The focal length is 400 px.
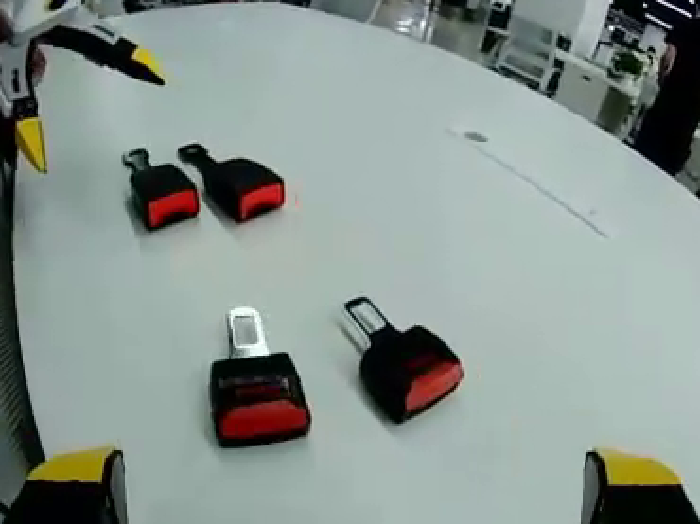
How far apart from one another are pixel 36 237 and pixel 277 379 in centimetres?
28.5

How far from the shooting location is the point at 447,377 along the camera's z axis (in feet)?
0.77

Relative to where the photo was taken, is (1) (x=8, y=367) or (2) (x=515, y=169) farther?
(2) (x=515, y=169)

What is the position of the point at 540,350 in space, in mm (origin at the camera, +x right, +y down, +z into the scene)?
(159, 72, 301)

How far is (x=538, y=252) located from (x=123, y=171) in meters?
0.48

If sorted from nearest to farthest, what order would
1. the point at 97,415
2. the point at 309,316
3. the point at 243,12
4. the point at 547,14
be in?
the point at 97,415
the point at 309,316
the point at 243,12
the point at 547,14

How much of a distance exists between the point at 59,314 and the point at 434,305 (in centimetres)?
29.6

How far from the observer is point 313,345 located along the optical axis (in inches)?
10.56

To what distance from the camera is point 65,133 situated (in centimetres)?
45.9

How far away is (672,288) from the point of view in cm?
43.9

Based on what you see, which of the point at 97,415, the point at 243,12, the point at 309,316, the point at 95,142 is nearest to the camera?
the point at 97,415

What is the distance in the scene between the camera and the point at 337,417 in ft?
0.75

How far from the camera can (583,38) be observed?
10.951 ft

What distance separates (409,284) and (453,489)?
0.17 m

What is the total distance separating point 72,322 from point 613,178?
92.9 centimetres

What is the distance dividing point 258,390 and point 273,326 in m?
0.07

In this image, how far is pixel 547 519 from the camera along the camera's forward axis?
19.0 cm

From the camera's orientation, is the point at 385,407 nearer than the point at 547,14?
Yes

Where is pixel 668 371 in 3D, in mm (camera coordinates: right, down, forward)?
(337, 108, 310)

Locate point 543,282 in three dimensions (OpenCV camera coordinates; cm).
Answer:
(19.8, 1.9, 37.5)

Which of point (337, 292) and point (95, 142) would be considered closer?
point (337, 292)

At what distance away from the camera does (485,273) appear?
1.197ft

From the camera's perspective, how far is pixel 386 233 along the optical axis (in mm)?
384
